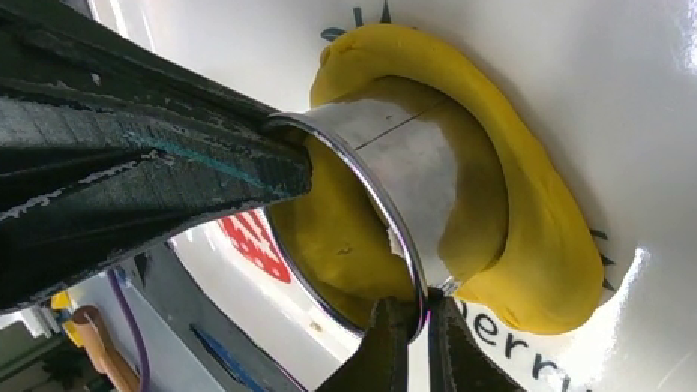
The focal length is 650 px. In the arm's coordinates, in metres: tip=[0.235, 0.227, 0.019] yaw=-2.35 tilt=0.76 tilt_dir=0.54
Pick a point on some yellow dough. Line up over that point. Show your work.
Yellow dough: at (538, 287)
Spot straight below the gripper: (471, 271)
Gap right in the image ≈ 0.020 m
Gap up in the image ≈ 0.010 m (measured in the arm's xy plane; from this camera angle, the point appears below the landing spot)
Image right, in the arm's axes = (cos(yaw), sin(yaw)) = (cos(-2.35), sin(-2.35)) = (-0.703, -0.711)
Image up, in the arm's axes = (-sin(yaw), cos(yaw)) = (0.711, -0.703)
Move = gap right × image right + gap up × image up = 0.020 × (-0.703, -0.711) + 0.010 × (0.711, -0.703) = (-0.007, -0.021) m
New position = tip + move = (0.235, 0.227) + (-0.007, -0.021) = (0.228, 0.206) m
Distance to move = √((-0.007)² + (-0.021)²) = 0.022 m
Lined up to begin with (within 0.02 m)? 0.022 ≥ 0.02, so no
